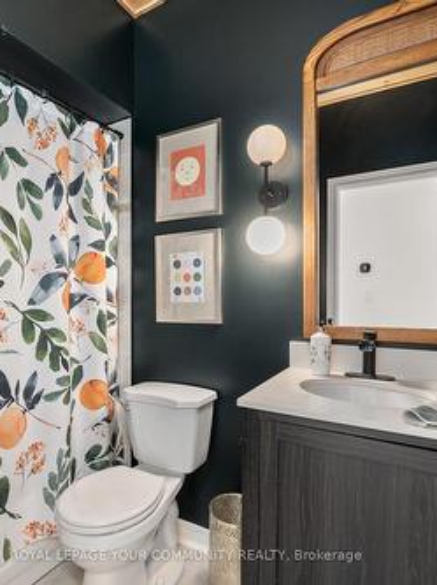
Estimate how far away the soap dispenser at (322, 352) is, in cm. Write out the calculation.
Edges: (321, 324), (321, 375)
Physical size ≈ 19.0 cm
Apparent size = 375 - 324 = 51 px
Focal length ≈ 380 px
Distance = focal length * physical size / apparent size = 380 * 19.0 / 51 = 141.6 cm
